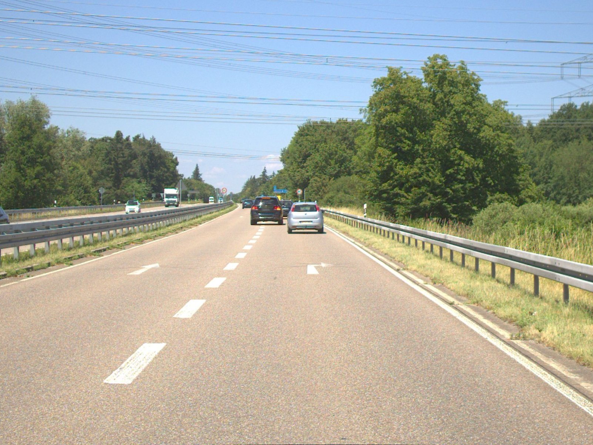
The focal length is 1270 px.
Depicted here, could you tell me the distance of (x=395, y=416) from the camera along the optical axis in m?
9.10

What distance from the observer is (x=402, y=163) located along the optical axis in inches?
3111

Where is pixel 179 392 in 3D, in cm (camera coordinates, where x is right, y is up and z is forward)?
(-93, -134, 1010)

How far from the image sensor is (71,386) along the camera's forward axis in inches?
414

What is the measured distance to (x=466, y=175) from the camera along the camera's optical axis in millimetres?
77295

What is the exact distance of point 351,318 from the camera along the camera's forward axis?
16500mm

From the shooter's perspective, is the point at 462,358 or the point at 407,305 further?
the point at 407,305

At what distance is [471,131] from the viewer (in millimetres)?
78007

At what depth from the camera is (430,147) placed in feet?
255

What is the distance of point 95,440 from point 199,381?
9.13 ft

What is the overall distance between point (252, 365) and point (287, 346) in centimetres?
168

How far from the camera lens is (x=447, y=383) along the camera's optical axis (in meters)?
10.5

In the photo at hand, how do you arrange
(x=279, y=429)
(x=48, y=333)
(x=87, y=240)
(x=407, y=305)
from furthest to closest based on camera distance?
(x=87, y=240)
(x=407, y=305)
(x=48, y=333)
(x=279, y=429)

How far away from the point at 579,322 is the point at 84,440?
8165mm

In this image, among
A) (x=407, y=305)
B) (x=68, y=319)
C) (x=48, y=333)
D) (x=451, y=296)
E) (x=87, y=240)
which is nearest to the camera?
(x=48, y=333)

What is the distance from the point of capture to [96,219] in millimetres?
41384

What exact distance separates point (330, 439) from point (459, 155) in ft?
230

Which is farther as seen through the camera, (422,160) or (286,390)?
(422,160)

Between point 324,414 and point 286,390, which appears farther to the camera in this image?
point 286,390

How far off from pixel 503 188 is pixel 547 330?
6575 cm

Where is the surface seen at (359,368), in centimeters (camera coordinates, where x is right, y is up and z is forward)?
(57, -132, 1154)

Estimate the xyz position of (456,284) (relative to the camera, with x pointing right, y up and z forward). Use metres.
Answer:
(2.85, -1.10, 22.63)

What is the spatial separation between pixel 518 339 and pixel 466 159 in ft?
208
